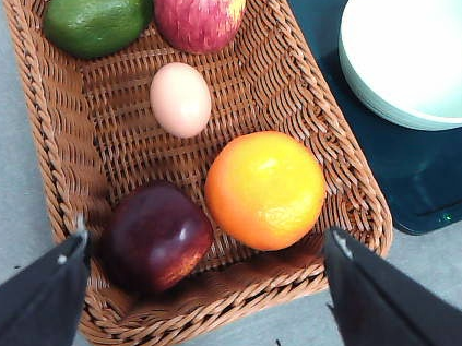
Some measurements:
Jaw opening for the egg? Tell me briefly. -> Something like 4.3 cm.
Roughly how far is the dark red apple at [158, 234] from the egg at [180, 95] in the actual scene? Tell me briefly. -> Around 10.5 cm.
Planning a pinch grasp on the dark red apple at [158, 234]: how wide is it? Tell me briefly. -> Something like 6.4 cm.
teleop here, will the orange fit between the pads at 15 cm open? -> yes
